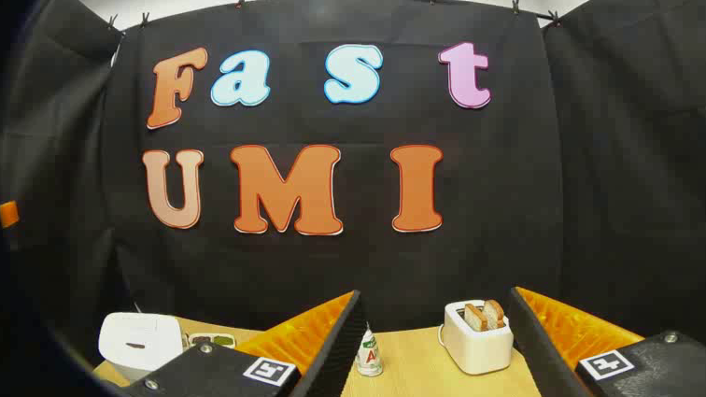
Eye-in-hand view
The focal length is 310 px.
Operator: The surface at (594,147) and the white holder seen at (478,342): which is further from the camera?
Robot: the surface at (594,147)
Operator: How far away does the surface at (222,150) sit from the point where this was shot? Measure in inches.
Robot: 36.1 inches
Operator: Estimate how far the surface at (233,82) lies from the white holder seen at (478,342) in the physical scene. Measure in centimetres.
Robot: 108.2 centimetres
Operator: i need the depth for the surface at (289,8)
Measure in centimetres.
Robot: 87.2 centimetres
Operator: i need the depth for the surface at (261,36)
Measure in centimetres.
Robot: 88.3 centimetres
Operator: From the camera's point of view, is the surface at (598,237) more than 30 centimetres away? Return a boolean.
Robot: true
